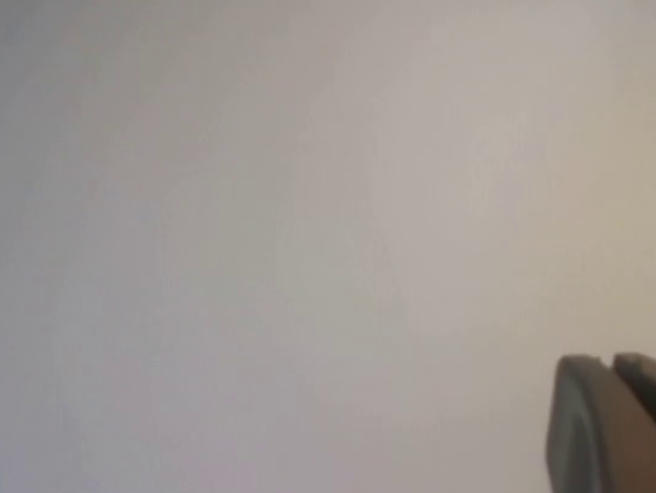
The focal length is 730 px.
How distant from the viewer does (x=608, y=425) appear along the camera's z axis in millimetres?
90

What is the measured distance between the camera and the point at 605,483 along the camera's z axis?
0.078m

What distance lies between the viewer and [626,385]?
10.2cm

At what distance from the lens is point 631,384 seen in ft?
0.335
